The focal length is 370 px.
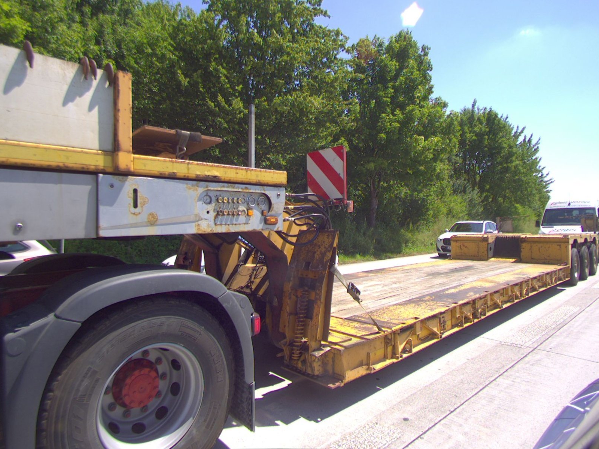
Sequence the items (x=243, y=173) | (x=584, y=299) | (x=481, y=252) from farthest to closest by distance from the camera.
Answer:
(x=481, y=252) > (x=584, y=299) > (x=243, y=173)

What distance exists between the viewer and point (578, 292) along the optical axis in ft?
26.5

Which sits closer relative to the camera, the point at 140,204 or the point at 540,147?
the point at 140,204

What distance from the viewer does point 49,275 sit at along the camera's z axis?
9.76 ft

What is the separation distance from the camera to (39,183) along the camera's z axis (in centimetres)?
362

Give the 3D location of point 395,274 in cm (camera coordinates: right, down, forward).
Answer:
(172, 88, 687)

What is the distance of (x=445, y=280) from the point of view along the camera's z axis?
20.3 feet

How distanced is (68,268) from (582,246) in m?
11.3

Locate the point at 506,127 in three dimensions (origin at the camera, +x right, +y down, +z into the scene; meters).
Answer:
(19.52, -8.92, 36.20)

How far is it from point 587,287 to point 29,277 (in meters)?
10.4

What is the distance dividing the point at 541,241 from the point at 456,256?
1986 millimetres

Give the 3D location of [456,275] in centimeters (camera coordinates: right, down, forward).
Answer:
(273, 86, 666)

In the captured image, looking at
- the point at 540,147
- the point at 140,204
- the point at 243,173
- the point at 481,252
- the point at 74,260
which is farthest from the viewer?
the point at 540,147

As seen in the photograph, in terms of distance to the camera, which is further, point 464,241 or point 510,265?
point 464,241

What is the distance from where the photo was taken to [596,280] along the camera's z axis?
31.9 ft

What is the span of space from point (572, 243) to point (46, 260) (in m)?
11.5

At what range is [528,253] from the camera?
374 inches

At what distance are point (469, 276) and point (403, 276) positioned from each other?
3.69 feet

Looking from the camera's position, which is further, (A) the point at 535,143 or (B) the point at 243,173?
(A) the point at 535,143

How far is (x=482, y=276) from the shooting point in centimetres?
660

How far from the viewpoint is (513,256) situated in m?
10.1

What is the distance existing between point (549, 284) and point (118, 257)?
25.3 feet

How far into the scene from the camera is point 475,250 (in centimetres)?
1036
